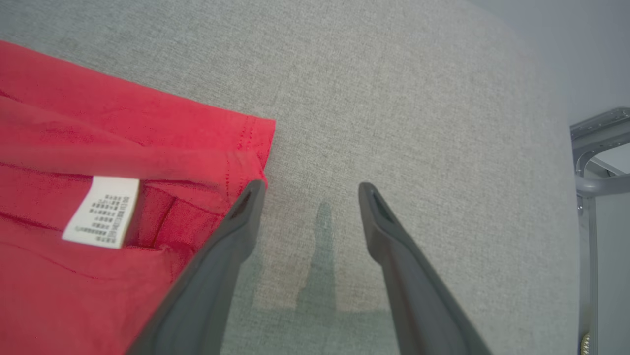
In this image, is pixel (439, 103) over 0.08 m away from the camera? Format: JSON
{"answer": true}

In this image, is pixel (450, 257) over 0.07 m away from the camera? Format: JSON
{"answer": true}

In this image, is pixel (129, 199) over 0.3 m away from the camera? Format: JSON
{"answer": false}

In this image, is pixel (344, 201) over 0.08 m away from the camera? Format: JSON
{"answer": true}

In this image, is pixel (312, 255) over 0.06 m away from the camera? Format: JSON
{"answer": true}

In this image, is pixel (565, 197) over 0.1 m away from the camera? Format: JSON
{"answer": true}

